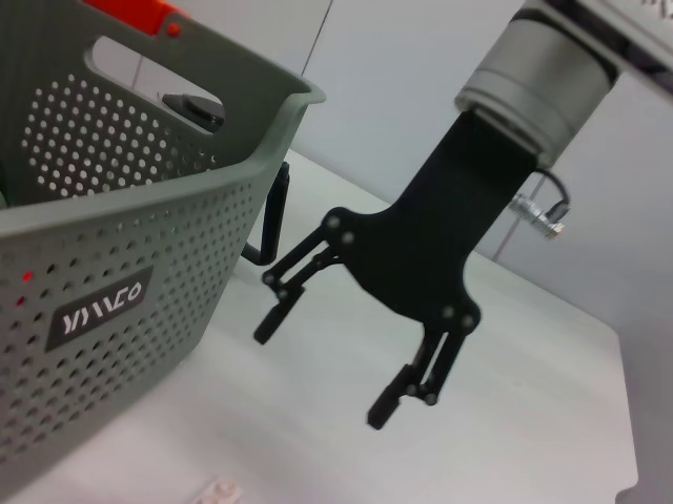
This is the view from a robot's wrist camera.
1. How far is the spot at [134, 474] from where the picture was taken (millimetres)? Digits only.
326
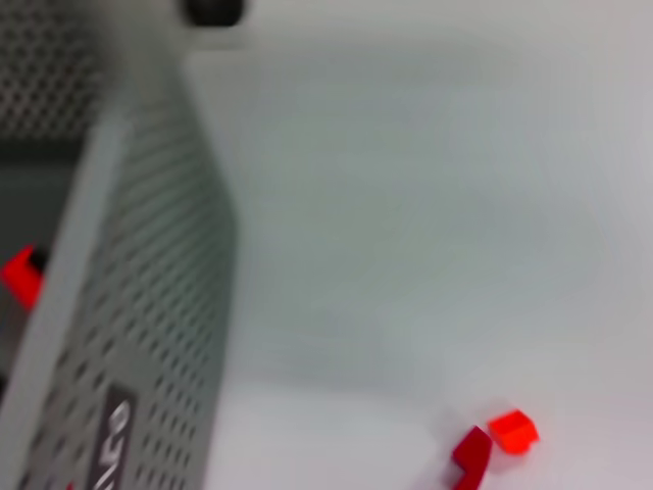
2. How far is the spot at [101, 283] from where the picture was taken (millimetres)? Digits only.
184
